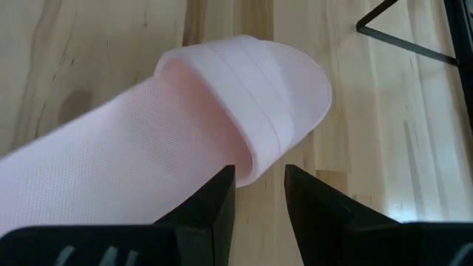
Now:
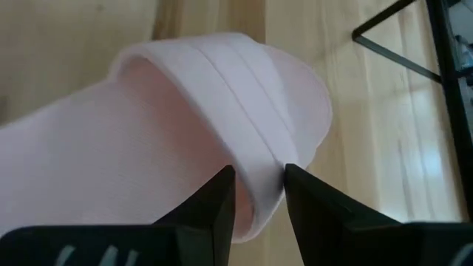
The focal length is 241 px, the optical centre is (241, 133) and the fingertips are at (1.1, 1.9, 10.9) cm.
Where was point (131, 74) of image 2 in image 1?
[168, 72]
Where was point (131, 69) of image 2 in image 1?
[168, 68]
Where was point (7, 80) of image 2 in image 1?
[90, 80]
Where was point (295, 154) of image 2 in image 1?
[293, 130]
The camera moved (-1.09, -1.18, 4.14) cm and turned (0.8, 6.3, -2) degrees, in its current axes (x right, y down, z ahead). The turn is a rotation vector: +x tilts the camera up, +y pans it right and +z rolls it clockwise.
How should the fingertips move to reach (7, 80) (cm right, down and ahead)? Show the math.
Same point in image 1: (90, 80)
Lens distortion: small
Without the rotation = (90, 80) rotated by (-0.8, -6.3, 2) degrees = (53, 73)
Disparity in x = 53 − 7 = 46 px
Pixels from centre = 53 − 241 = -188 px
Depth = (focal length × move right − pixels from centre × move ahead) ÷ disparity = (241 × (-1.09) − (-188) × 4.14) ÷ 46 = (-262.69 − (-778.32)) ÷ 46 = 515.63 ÷ 46 = 11.2 cm
Right of the camera = (x − centre x) × depth ÷ focal length = (7 − 241) × 11.2 ÷ 241 = -10.9 cm
Down from the camera = (y − centre y) × depth ÷ focal length = (80 − 133) × 11.2 ÷ 241 = -2.5 cm
Offset = (right, down, depth) − fingertips = (-10.9, -2.5, 11.2) − (1.1, 1.9, 10.9) = (-12.0, -4.4, 0.3) cm
Is that point where the fingertips would close? no
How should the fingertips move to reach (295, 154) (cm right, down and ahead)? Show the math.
Same point in image 1: (293, 130)
Lens distortion: small
Without the rotation = (293, 130) rotated by (-0.8, -6.3, 2) degrees = (266, 135)
Disparity in x = 266 − 295 = -29 px
Pixels from centre = 266 − 241 = 25 px
Depth = (focal length × move right − pixels from centre × move ahead) ÷ disparity = (241 × (-1.09) − 25 × 4.14) ÷ (-29) = (-262.69 − 103.5) ÷ (-29) = -366.19 ÷ (-29) = 12.6 cm
Right of the camera = (x − centre x) × depth ÷ focal length = (295 − 241) × 12.6 ÷ 241 = 2.8 cm
Down from the camera = (y − centre y) × depth ÷ focal length = (154 − 133) × 12.6 ÷ 241 = 1.1 cm
Offset = (right, down, depth) − fingertips = (2.8, 1.1, 12.6) − (1.1, 1.9, 10.9) = (1.7, -0.8, 1.7) cm
Is that point where the fingertips would close? no
